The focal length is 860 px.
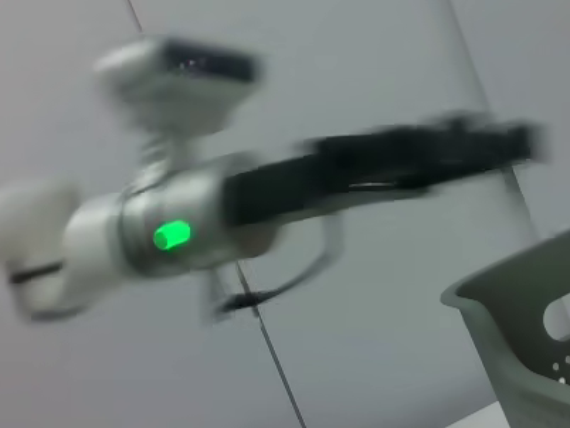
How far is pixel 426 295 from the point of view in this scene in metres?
0.882

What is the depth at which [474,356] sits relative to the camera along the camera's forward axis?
0.890 metres

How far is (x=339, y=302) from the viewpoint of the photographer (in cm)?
87.5

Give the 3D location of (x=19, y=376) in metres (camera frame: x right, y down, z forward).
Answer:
(-0.260, 0.159, 0.855)

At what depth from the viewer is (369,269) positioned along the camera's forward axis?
875 millimetres

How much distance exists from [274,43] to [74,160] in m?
0.228

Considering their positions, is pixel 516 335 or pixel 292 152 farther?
pixel 292 152

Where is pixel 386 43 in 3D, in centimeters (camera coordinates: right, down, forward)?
(10.2, -17.2, 86.2)

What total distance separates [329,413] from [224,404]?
0.108 metres

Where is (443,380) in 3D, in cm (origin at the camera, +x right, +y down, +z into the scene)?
(16.4, 17.3, 88.9)

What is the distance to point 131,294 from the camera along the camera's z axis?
0.856m

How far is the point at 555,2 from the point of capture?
2.432ft

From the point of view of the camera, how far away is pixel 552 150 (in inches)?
31.81

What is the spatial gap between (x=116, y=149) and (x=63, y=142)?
51mm

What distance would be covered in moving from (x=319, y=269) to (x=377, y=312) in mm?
75

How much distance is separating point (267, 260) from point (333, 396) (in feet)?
0.515

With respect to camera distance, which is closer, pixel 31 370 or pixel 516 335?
pixel 516 335

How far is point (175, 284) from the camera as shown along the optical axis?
33.83 inches

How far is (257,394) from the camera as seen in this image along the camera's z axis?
2.867 ft

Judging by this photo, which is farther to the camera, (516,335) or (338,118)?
(338,118)

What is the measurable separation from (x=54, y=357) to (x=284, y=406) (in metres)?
0.233
